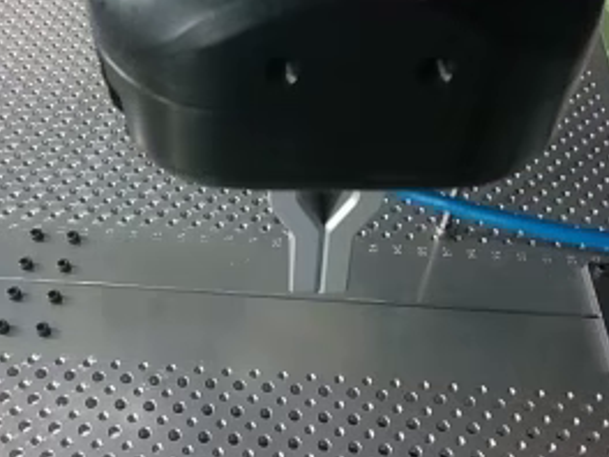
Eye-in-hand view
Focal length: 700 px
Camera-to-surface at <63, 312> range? 0.519 m.
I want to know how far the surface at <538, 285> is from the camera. 0.564 m.
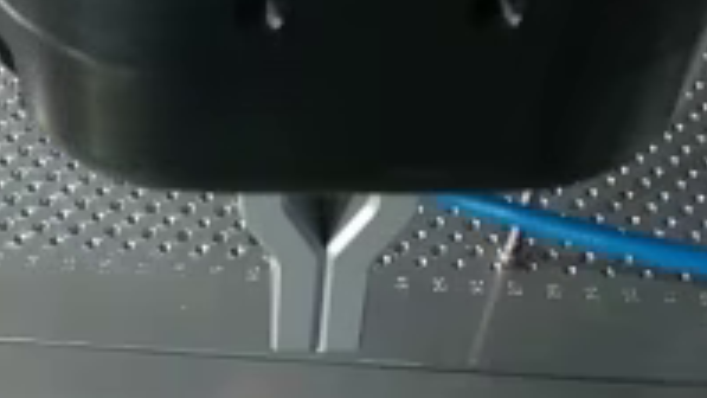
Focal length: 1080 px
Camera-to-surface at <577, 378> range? 0.548 m.
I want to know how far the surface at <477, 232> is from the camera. 0.610 m.
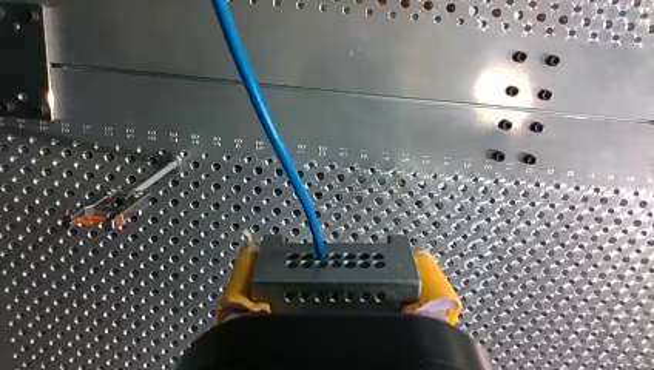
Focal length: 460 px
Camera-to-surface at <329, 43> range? 0.411 m.
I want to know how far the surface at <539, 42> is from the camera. 0.412 m.
